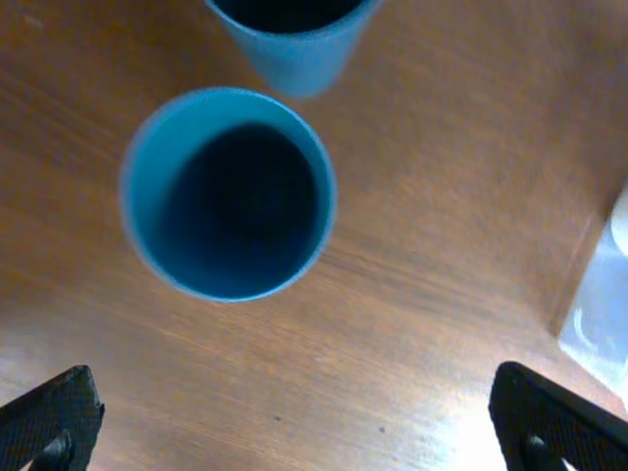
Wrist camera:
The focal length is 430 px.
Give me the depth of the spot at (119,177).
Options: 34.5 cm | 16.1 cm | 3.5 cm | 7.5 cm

34.5 cm

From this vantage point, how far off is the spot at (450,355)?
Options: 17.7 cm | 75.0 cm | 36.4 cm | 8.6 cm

36.4 cm

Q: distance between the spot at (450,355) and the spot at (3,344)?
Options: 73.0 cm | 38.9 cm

38.9 cm

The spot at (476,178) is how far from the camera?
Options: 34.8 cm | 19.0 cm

34.8 cm

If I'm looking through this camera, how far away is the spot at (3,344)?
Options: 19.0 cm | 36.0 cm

36.0 cm

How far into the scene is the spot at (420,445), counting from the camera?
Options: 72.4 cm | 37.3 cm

37.3 cm

